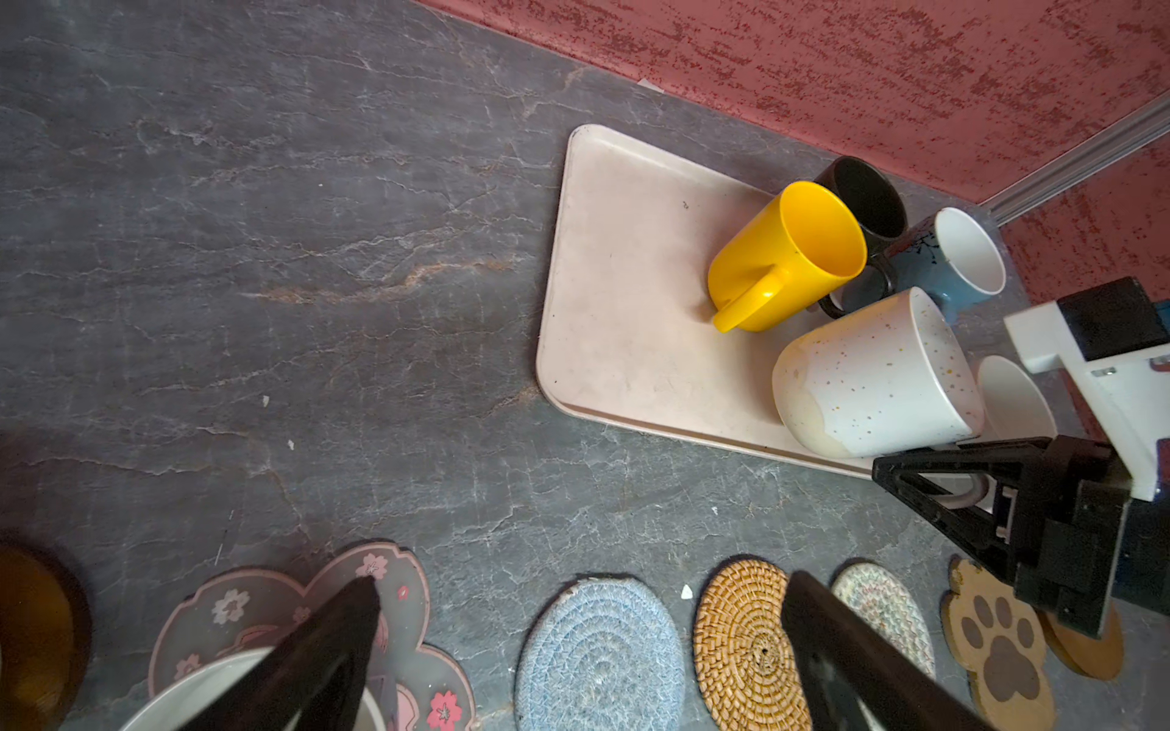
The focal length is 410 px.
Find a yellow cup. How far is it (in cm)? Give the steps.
Position in the image: (794, 254)
Opposite edges: (751, 220), (807, 306)
Size in the image = √((807 − 751)² + (306 − 220)²) = 103 px
True size ≈ 7.6 cm
Depth = focal length × true size / size in the image = 410 × 7.6 / 103 = 30.3 cm
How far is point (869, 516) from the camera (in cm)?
36.0
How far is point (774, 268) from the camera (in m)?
0.296
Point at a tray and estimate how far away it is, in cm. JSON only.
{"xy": [640, 367], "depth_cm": 32.9}
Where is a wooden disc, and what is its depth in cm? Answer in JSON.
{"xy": [745, 661], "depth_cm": 27.6}
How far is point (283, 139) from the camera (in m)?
0.299
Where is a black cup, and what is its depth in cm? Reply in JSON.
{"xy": [855, 181], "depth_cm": 37.0}
